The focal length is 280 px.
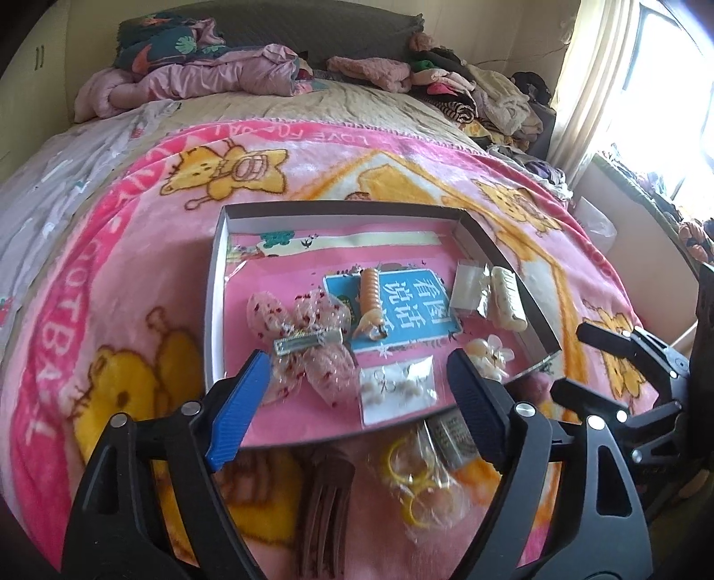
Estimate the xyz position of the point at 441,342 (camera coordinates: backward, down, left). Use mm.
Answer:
(-238, 53, -77)

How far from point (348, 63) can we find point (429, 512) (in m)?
1.78

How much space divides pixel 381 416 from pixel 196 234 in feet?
0.86

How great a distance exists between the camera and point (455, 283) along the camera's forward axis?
11.07 inches

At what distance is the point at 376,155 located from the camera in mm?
499

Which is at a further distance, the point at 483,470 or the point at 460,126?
the point at 460,126

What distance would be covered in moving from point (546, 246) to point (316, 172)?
430mm

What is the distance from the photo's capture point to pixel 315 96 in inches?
36.11

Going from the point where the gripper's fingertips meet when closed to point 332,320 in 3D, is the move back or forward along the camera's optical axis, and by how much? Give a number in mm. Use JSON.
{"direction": "forward", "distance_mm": 69}

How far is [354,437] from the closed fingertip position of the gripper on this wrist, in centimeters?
8.1

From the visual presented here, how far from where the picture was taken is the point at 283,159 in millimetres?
419

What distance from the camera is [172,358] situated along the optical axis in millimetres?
174

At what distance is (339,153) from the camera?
0.47 m

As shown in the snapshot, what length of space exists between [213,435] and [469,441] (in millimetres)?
168

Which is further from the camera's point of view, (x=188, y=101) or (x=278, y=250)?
(x=188, y=101)

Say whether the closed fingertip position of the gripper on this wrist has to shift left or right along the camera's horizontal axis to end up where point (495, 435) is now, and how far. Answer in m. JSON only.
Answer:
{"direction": "right", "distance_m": 0.042}

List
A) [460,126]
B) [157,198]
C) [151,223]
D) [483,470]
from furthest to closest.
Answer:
1. [460,126]
2. [157,198]
3. [151,223]
4. [483,470]

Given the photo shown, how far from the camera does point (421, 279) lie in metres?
0.29

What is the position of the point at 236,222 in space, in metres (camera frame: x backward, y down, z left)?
(-0.266, -0.066, 0.126)

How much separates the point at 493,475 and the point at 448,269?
22.6cm

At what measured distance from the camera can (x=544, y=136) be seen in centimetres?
130.3

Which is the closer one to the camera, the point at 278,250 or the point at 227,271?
the point at 227,271

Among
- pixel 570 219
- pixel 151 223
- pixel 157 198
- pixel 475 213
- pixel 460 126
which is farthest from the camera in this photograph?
pixel 460 126

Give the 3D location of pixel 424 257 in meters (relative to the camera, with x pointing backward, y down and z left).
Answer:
(-0.312, -0.032, -0.079)

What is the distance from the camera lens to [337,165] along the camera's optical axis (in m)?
0.43

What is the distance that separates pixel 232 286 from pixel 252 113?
692 mm

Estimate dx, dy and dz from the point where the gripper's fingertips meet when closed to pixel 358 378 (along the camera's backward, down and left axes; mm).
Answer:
(-47, 28, -1)
